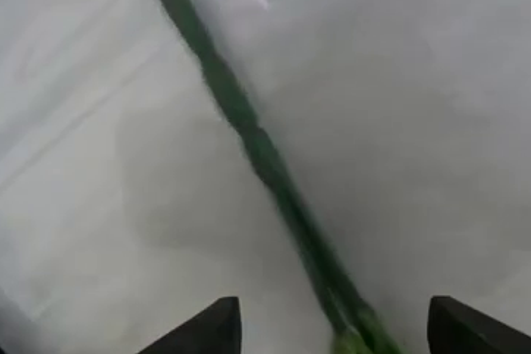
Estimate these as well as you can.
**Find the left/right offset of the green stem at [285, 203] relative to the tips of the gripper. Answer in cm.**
1.1 centimetres to the left

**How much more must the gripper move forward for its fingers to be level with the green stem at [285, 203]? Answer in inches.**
roughly 0.8 inches

